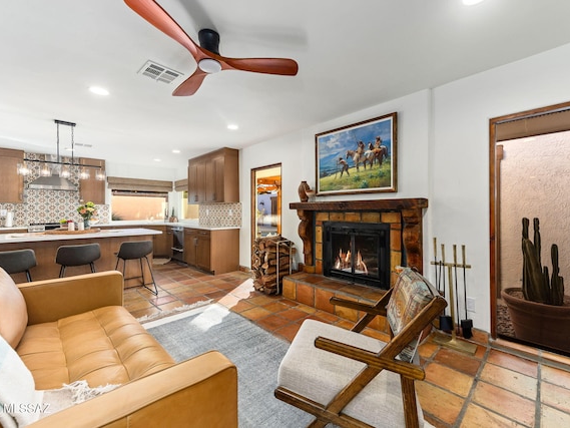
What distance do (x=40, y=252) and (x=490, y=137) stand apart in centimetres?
526

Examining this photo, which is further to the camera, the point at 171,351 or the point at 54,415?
the point at 171,351

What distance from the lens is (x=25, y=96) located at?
9.41ft

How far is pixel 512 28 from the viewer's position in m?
1.87

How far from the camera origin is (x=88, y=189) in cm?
607

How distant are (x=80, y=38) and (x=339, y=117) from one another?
276cm

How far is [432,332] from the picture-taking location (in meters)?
2.63

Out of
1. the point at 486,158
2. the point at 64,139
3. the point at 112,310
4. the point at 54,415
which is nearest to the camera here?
the point at 54,415

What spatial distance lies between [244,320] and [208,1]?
279 cm

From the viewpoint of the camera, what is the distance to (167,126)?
3910 millimetres

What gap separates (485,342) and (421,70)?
2.54 m

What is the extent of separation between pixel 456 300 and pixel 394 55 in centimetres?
233

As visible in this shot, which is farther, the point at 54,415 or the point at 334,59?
the point at 334,59

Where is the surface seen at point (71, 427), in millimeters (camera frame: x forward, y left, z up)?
(702, 570, -570)

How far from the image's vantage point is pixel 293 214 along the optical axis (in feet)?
14.1

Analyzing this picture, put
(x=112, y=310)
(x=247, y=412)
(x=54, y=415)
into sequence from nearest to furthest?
(x=54, y=415) → (x=247, y=412) → (x=112, y=310)

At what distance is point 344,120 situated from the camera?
3.52m

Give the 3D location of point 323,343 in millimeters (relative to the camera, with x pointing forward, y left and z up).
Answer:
(1242, -177, -606)

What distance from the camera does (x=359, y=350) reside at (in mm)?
1206

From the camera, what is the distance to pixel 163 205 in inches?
299

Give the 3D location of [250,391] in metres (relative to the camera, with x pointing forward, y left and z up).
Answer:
(1.79, 0.23, -1.20)

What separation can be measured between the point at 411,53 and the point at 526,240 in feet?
7.07

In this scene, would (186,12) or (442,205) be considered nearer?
(186,12)
